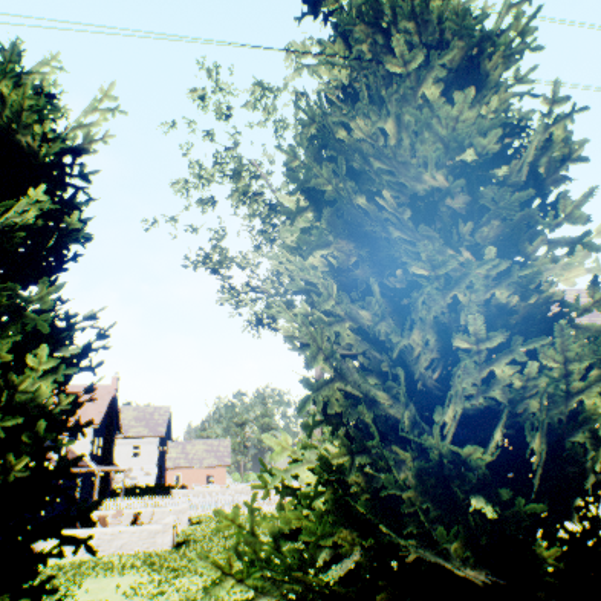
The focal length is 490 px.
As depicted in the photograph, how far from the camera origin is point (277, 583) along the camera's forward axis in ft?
15.2

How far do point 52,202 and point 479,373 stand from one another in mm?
4961

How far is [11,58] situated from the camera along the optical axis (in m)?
5.19

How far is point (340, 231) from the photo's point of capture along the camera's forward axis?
4.99 m

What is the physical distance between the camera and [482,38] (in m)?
5.44

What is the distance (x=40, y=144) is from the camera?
5534 millimetres

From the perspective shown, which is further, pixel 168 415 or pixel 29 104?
pixel 168 415

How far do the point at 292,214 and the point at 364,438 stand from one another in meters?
2.94

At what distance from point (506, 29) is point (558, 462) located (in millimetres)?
5744

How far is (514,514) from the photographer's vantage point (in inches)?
159

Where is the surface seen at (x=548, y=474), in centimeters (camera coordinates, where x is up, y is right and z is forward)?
(-165, 238, 463)

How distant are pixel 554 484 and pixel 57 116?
6.76 m

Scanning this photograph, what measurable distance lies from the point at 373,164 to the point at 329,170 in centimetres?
64

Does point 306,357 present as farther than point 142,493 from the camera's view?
No

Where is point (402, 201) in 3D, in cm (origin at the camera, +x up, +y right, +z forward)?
(112, 116, 536)

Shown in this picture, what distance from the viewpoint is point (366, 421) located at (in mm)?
4650

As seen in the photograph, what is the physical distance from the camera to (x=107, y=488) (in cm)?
5076

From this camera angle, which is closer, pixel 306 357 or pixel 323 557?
pixel 306 357

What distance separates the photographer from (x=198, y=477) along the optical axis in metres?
82.4

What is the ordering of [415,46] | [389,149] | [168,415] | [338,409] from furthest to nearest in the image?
[168,415]
[415,46]
[389,149]
[338,409]

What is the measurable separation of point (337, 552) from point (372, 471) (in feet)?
4.08

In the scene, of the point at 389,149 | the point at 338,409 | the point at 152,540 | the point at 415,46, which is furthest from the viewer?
the point at 152,540

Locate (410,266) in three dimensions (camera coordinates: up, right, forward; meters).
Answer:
(0.31, 0.99, 4.28)
